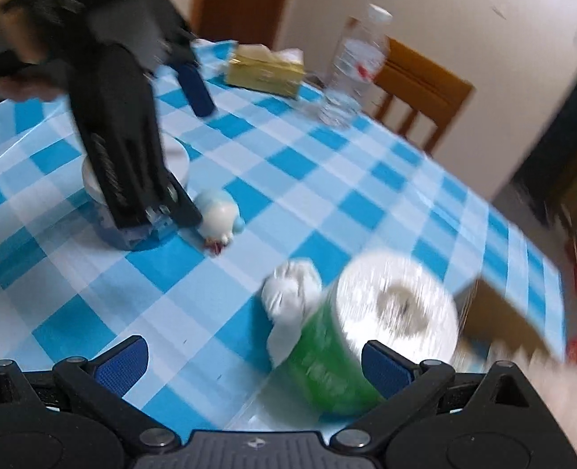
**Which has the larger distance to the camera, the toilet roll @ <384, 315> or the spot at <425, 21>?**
spot at <425, 21>

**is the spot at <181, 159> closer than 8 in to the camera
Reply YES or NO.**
NO

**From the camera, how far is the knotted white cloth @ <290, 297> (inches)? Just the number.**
10.3

